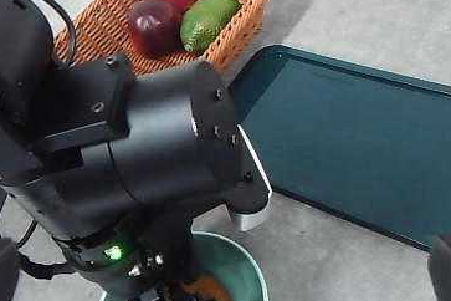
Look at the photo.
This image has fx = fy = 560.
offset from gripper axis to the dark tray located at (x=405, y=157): Right by 0.155 m, down by 0.131 m.
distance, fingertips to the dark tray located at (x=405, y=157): 0.386 m.
